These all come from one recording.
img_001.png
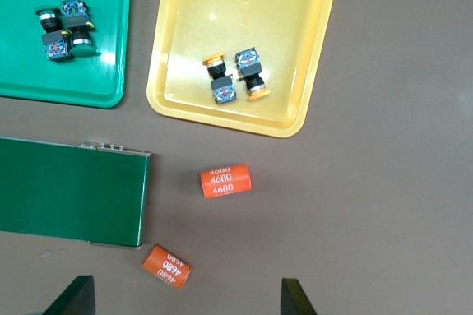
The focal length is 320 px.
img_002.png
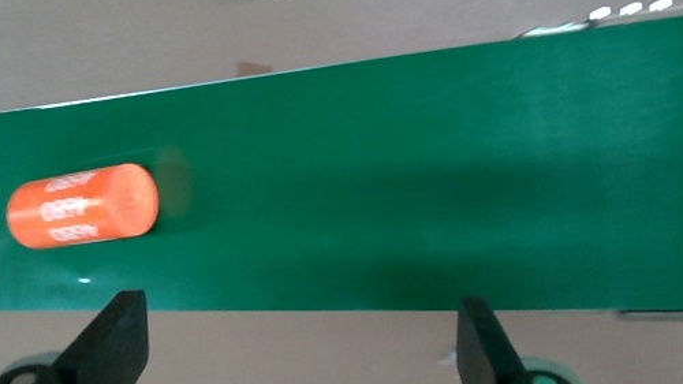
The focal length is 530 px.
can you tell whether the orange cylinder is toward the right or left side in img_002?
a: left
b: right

a: left

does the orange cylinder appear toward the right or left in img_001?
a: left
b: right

a: left

